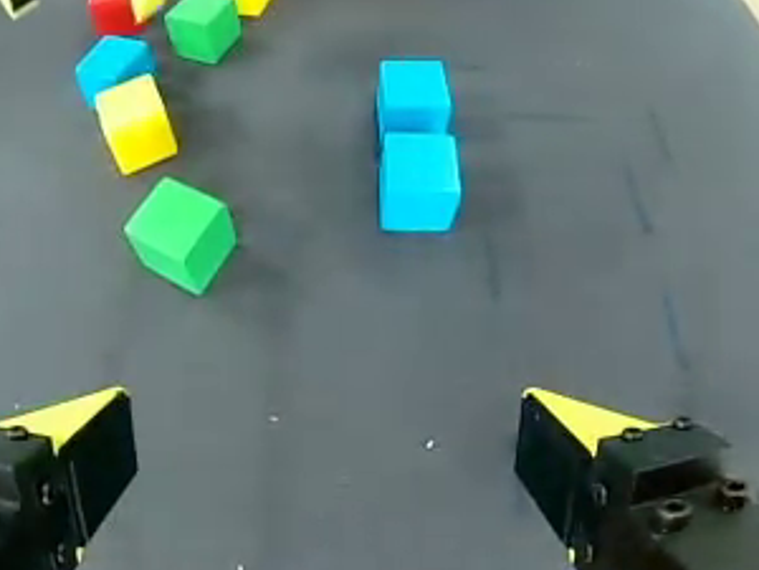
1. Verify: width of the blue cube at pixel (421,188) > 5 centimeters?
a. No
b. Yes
a. No
